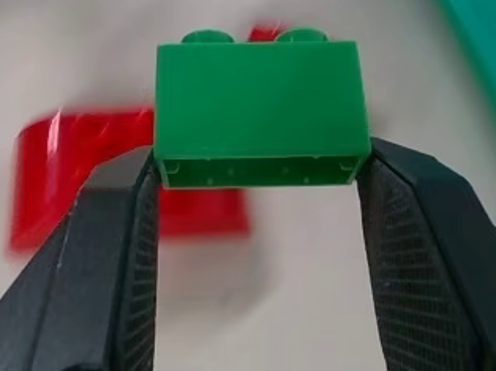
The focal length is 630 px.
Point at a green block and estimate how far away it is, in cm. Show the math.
Position in the image: (247, 112)
Opposite edges: (157, 111), (364, 105)
Size in pixels = sqrt((364 - 157)**2 + (111 - 105)**2) = 207 px
Physical size ~ 3.1 cm
Depth = focal length * physical size / size in pixels = 630 * 3.1 / 207 = 9.4 cm
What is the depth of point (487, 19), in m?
0.17
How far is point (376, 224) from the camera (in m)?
0.09
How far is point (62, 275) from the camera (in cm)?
6.7
